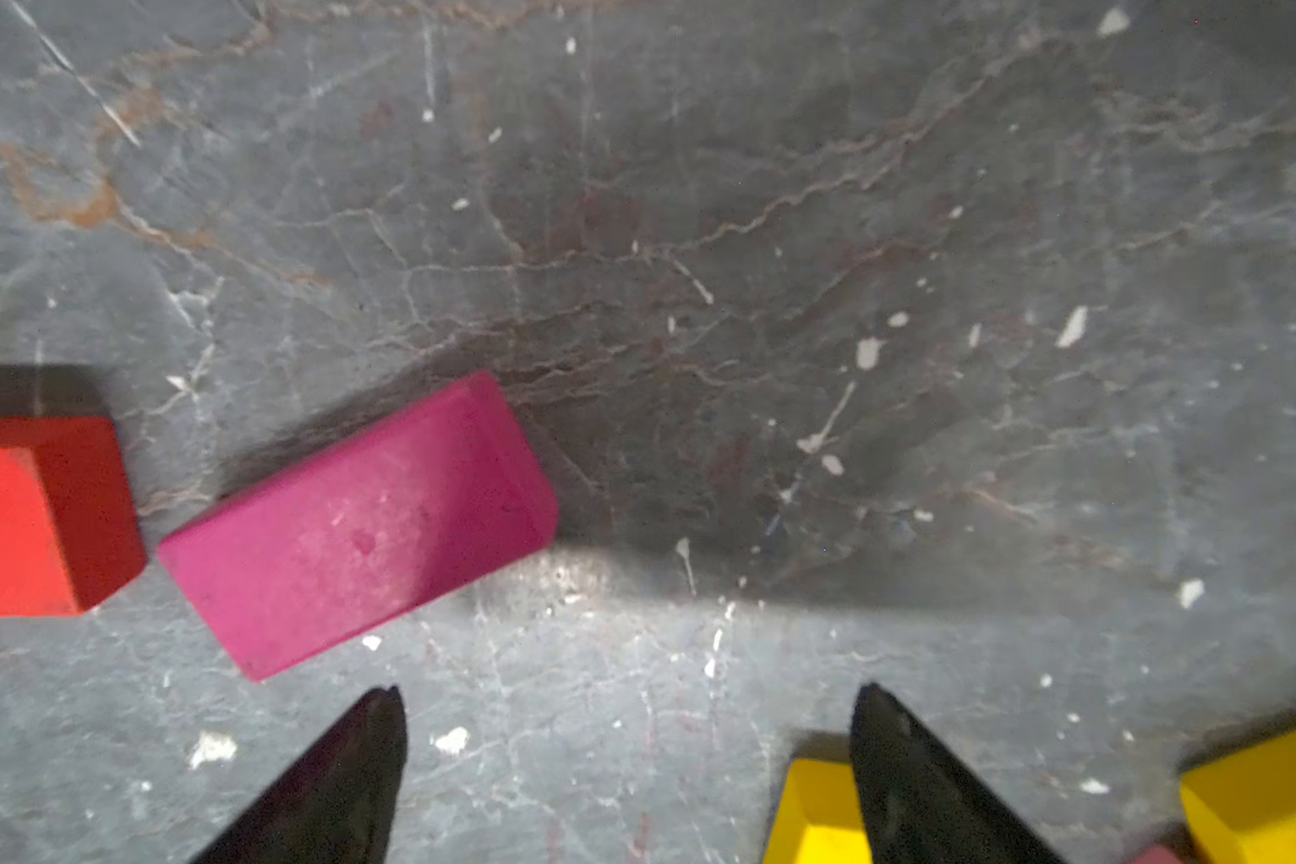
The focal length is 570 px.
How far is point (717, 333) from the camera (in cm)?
10.0
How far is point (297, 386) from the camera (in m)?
0.101
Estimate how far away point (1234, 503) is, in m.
0.111
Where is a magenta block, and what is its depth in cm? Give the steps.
Pixel: (414, 507)
Edges: (320, 453), (401, 614)
Span in pixels = sqrt((401 - 320)**2 + (614 - 453)**2) = 180 px
True span ~ 2.8 cm
Distance from the camera = focal length * true span / span in pixels = 570 * 2.8 / 180 = 8.9 cm
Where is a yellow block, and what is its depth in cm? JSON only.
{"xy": [820, 863], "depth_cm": 11.3}
